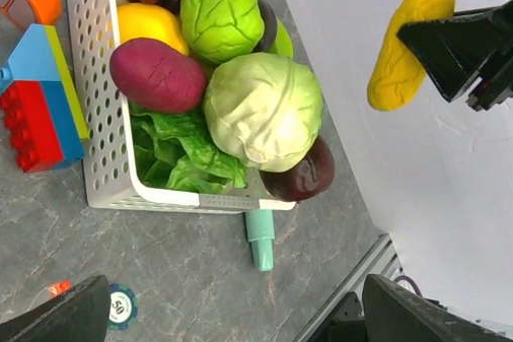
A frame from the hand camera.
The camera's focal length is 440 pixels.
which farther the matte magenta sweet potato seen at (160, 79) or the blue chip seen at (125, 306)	the blue chip
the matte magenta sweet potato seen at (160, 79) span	2.9 in
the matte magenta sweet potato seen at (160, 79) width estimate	1.8 in
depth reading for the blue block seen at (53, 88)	13.5 in
